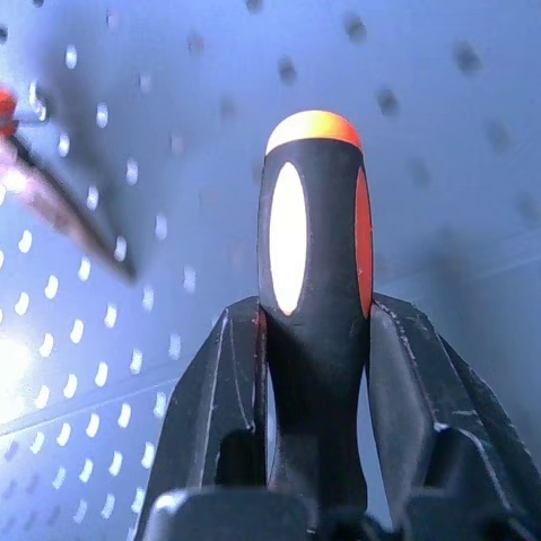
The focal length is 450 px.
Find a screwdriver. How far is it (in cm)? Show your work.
Position in the image: (315, 219)
Edges: (265, 318), (368, 318)
Apparent span = 368 - 265 = 103 px
Actual span ≈ 2.0 cm
Depth = focal length * actual span / apparent span = 450 * 2.0 / 103 = 8.7 cm
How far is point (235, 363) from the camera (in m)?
0.073
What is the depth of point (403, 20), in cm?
12.5
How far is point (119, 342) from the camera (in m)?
0.187
